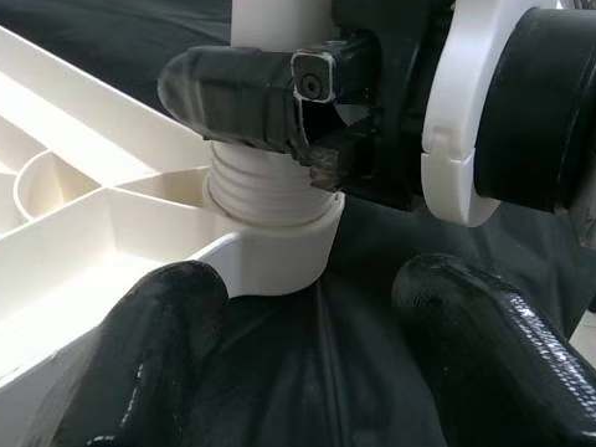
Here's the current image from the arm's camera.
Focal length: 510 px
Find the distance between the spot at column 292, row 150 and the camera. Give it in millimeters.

Depth: 132mm.

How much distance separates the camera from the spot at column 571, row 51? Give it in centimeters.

I'd say 10.1cm.

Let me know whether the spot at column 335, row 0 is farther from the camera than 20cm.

no

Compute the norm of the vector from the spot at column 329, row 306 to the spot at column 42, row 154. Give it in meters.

0.133m or so.

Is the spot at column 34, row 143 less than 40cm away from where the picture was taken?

yes

